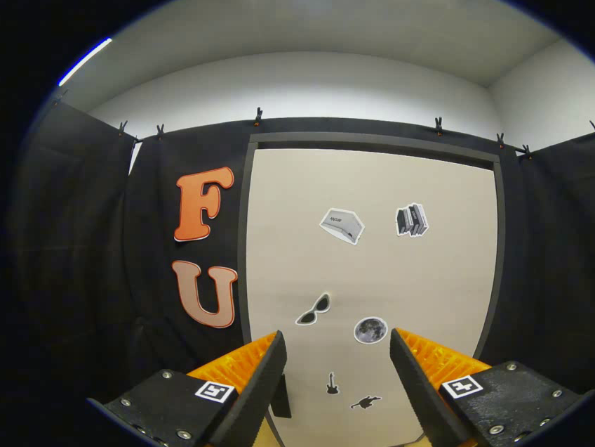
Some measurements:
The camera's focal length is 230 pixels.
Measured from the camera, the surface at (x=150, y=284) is 34.5 inches away.
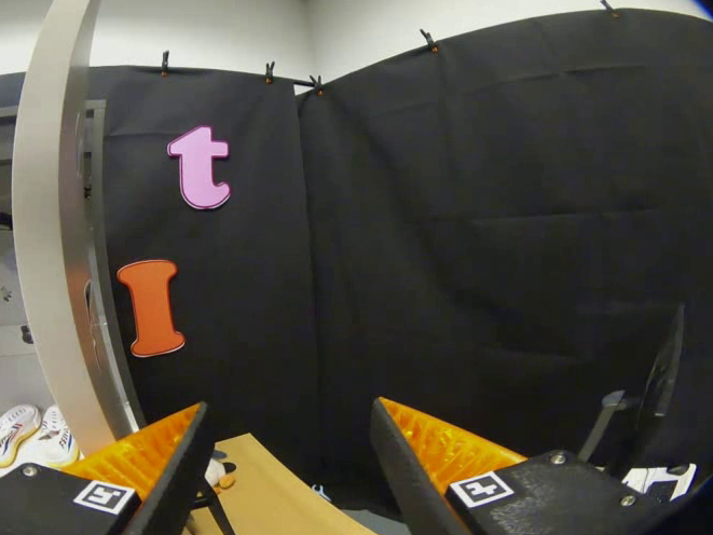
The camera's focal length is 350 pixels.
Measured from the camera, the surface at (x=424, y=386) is 38.5 inches away.
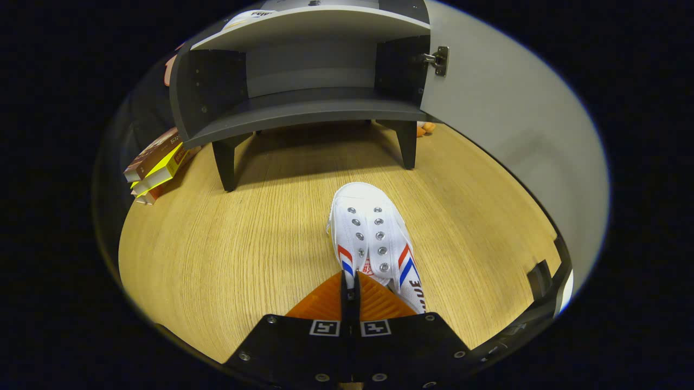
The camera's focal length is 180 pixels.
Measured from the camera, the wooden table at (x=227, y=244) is 7.6 inches away.
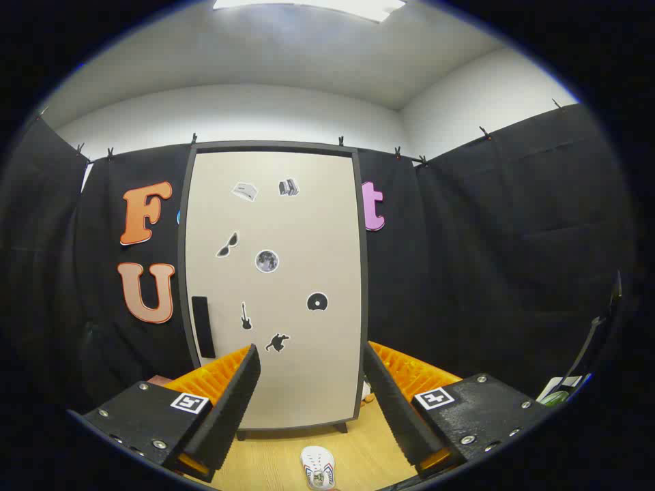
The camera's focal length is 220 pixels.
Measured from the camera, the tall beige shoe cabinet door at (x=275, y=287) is 15.6 inches away.
